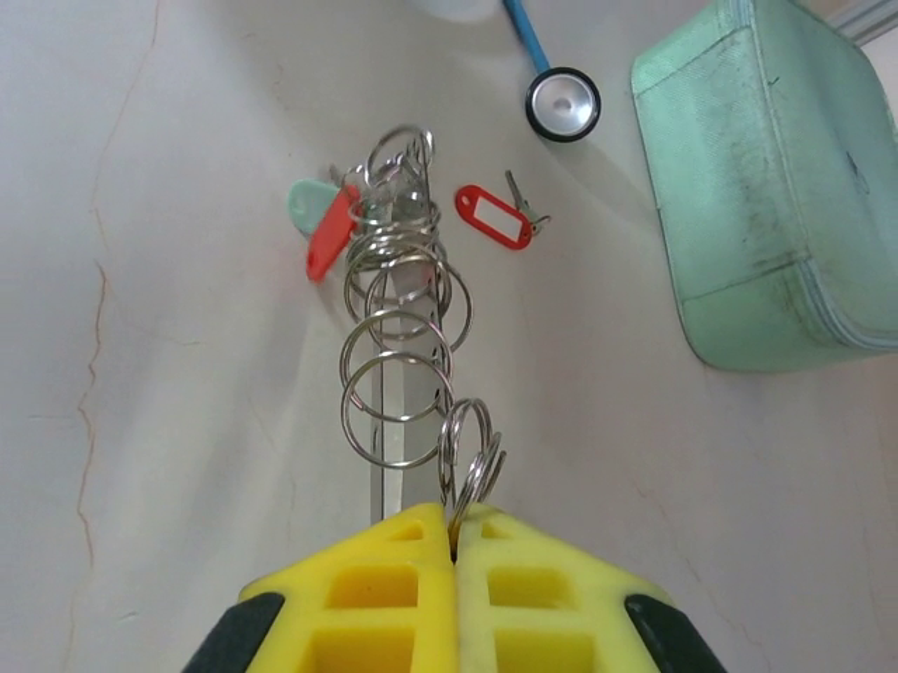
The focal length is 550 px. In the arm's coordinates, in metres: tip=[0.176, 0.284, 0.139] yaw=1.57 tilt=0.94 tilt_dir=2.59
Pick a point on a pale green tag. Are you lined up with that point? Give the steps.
Pale green tag: at (303, 206)
Where the gripper would land if it went straight down: (243, 514)
Error right in the image: about 0.011 m
Error up in the image: about 0.125 m
Image right, in the arm's axes = (cos(yaw), sin(yaw)) = (cos(1.57), sin(1.57)) = (0.001, 1.000)
Image up, in the arm's axes = (-sin(yaw), cos(yaw)) = (-1.000, 0.001)
Move = error right * image right + error up * image up = 0.011 * (0.001, 1.000) + 0.125 * (-1.000, 0.001) = (-0.125, 0.011) m
Target = tip + move = (0.176, 0.284) + (-0.125, 0.011) = (0.051, 0.295) m
Distance to move = sqrt((-0.125)^2 + 0.011^2) = 0.125 m
Lined up (within 0.02 m)? 0.125 >= 0.02, so no
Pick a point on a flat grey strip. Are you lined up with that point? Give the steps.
Flat grey strip: at (397, 456)
Where the gripper would land if it went straight down: (243, 514)
Error right in the image: about 0.061 m
Error up in the image: about 0.023 m
Image right, in the arm's axes = (cos(yaw), sin(yaw)) = (cos(1.57), sin(1.57)) = (0.001, 1.000)
Image up, in the arm's axes = (-sin(yaw), cos(yaw)) = (-1.000, 0.001)
Move = error right * image right + error up * image up = 0.061 * (0.001, 1.000) + 0.023 * (-1.000, 0.001) = (-0.023, 0.061) m
Target = tip + move = (0.176, 0.284) + (-0.023, 0.061) = (0.153, 0.345) m
Distance to move = sqrt((-0.023)^2 + 0.061^2) = 0.065 m
Lined up (within 0.02 m)? 0.065 >= 0.02, so no
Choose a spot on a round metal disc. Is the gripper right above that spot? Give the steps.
Round metal disc: at (561, 101)
Where the gripper would land if it went straight down: (243, 514)
Error right in the image: about 0.157 m
Error up in the image: about 0.236 m
Image right, in the arm's axes = (cos(yaw), sin(yaw)) = (cos(1.57), sin(1.57)) = (0.001, 1.000)
Image up, in the arm's axes = (-sin(yaw), cos(yaw)) = (-1.000, 0.001)
Move = error right * image right + error up * image up = 0.157 * (0.001, 1.000) + 0.236 * (-1.000, 0.001) = (-0.236, 0.157) m
Target = tip + move = (0.176, 0.284) + (-0.236, 0.157) = (-0.060, 0.441) m
Distance to move = sqrt((-0.236)^2 + 0.157^2) = 0.283 m
Lined up (within 0.02 m)? 0.283 >= 0.02, so no
